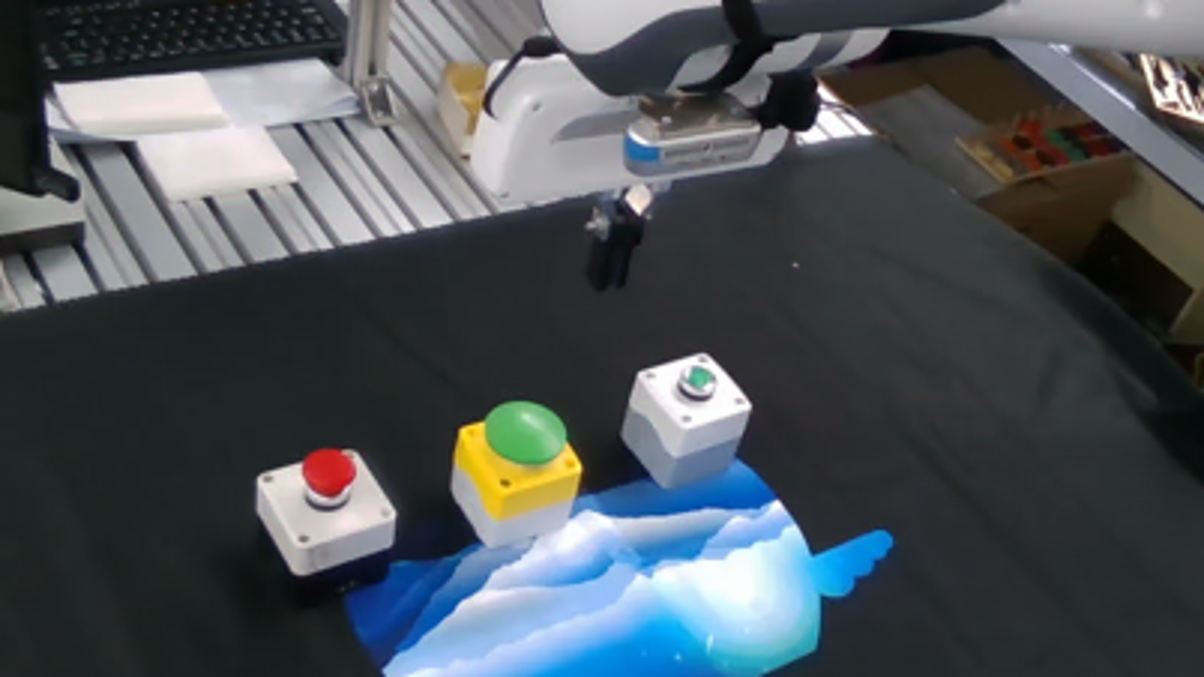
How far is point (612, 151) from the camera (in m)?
0.773
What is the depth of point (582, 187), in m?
0.779
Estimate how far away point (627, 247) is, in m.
0.851
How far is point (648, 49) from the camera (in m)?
0.570
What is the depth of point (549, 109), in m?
0.725
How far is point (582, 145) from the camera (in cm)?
75.7
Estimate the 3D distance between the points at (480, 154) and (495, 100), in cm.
4.0
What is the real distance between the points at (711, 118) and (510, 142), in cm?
13.3
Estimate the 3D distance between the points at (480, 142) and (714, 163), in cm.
14.9
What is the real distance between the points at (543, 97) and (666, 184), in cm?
12.7
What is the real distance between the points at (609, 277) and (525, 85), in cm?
16.7
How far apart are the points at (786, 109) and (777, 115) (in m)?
0.007
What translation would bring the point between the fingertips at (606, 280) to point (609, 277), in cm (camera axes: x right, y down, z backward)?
0.3, 0.0, 1.5
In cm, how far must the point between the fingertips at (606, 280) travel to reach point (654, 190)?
7.8
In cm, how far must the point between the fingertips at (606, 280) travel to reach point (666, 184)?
8.2
